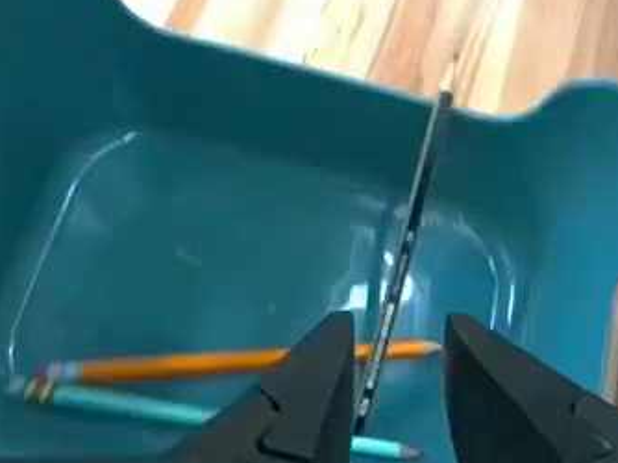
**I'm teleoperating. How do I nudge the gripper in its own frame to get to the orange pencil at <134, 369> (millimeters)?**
115 mm to the left, 99 mm down, 148 mm forward.

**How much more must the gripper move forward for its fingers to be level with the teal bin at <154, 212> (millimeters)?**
~198 mm.

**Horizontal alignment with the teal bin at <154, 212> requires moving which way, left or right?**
Left.

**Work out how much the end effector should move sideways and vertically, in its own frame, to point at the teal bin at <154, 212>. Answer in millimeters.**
113 mm to the left, 37 mm down.

